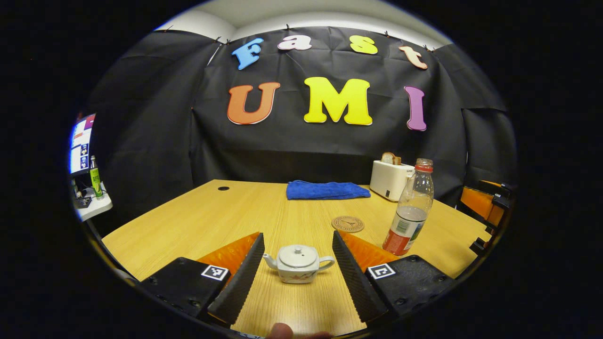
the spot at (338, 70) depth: 60.4 cm
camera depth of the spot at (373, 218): 37.2 cm
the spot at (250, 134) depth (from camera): 68.3 cm
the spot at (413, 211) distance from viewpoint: 17.3 cm
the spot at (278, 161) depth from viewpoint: 68.5 cm
